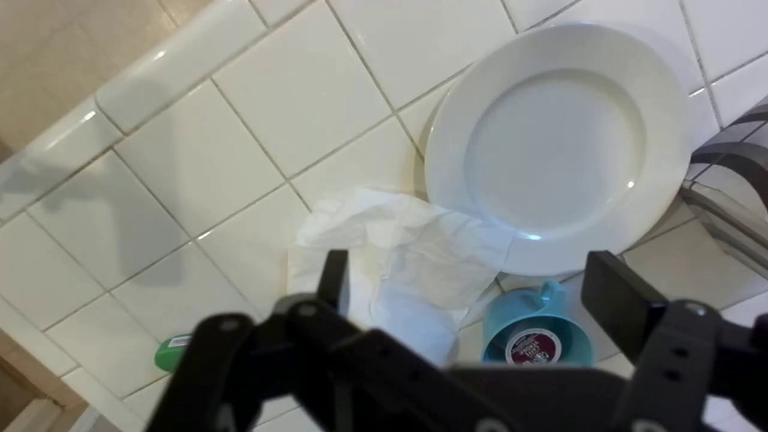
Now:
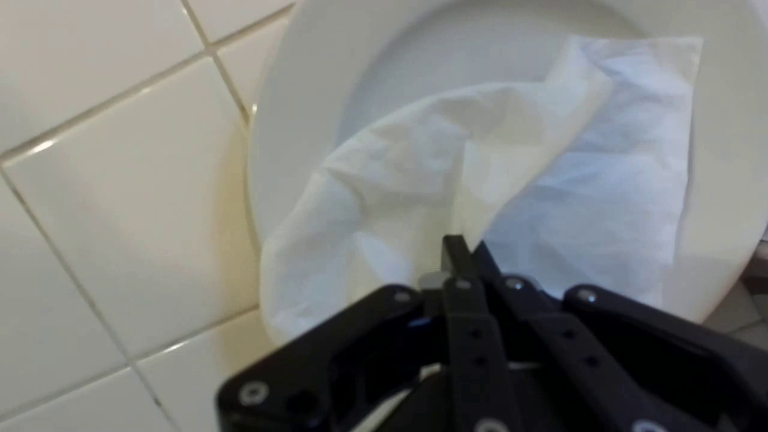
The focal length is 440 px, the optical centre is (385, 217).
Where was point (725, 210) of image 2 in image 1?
[668, 164]
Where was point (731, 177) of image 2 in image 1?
[670, 148]
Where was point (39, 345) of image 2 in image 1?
[310, 270]
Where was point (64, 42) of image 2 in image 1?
[322, 118]
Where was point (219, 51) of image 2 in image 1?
[400, 113]
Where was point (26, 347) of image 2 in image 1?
[303, 271]
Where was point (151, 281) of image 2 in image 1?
[366, 231]
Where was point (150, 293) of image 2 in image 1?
[366, 237]
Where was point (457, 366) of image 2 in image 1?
on the gripper
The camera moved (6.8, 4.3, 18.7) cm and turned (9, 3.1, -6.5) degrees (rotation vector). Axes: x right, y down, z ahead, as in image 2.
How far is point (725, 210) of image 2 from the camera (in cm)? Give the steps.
Match in image 1: (668, 164)
Lens distortion: small
Without the rotation = (668, 164) rotated by (-9, -3.1, 6.5) degrees = (635, 264)
Disparity in x = 635 - 725 = -90 px
Pixels from centre = 635 - 385 = 250 px
Depth = (focal length × move right - pixels from centre × move ahead) / disparity = (440 × 6.8 - 250 × 18.7) / (-90) = (2992 - 4675) / (-90) = -1683 / (-90) = 18.7 cm
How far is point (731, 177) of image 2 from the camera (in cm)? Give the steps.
Match in image 1: (670, 148)
Lens distortion: small
Without the rotation = (670, 148) rotated by (-9, -3.1, 6.5) degrees = (638, 249)
Disparity in x = 638 - 731 = -93 px
Pixels from centre = 638 - 385 = 253 px
Depth = (focal length × move right - pixels from centre × move ahead) / disparity = (440 × 6.8 - 253 × 18.7) / (-93) = (2992 - 4731.1) / (-93) = -1739.1 / (-93) = 18.7 cm
